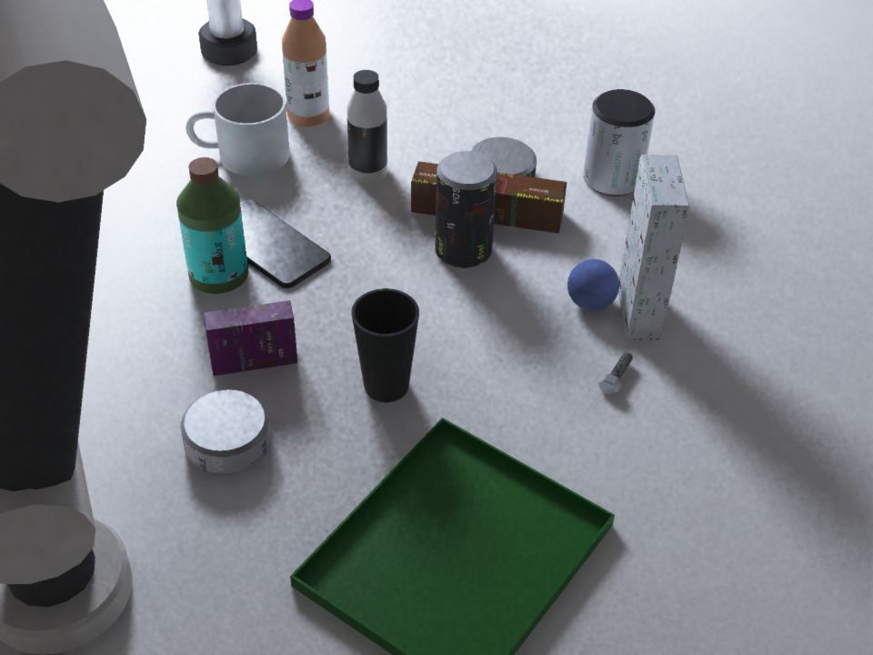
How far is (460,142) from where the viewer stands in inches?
61.15

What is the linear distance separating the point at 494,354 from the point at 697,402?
21.6cm

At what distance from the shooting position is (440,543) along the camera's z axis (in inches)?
43.92

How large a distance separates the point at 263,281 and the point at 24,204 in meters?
0.617

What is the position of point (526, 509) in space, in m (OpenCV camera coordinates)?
(0.085, 0.172, 1.144)

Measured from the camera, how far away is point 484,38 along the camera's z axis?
172.7 cm

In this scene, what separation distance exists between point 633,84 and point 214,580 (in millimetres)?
923

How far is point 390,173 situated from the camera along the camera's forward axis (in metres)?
1.506

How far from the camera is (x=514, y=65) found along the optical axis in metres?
1.679

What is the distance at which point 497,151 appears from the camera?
148.3 centimetres

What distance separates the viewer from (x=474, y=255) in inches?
53.86

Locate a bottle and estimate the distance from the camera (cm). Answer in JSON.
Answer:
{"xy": [305, 66], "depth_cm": 150.7}

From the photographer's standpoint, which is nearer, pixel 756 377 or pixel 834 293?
pixel 756 377

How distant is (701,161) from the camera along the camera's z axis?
1.535 metres

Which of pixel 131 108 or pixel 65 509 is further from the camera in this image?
pixel 65 509

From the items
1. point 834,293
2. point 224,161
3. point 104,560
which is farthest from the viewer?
point 224,161

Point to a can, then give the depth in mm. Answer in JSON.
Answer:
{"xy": [465, 208], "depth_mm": 1318}

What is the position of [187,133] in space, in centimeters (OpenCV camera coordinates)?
(-30.5, -23.8, 148.8)

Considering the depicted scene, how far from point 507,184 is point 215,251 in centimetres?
35.2
